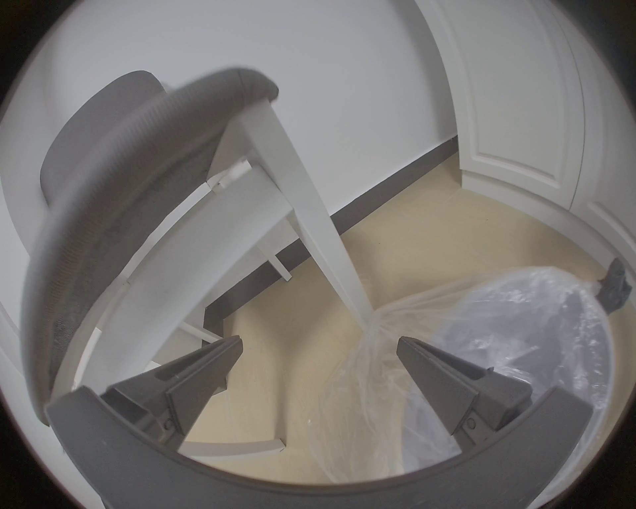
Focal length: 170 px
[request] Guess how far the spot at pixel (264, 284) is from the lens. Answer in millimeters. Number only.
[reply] 617
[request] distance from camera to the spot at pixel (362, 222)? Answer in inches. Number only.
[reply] 25.7
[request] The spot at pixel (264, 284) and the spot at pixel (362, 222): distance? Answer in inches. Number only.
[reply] 17.6
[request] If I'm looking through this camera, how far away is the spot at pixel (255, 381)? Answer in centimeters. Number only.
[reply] 38.4
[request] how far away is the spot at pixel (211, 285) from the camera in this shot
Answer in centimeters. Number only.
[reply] 9.6
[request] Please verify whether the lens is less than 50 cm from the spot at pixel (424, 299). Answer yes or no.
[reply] Yes
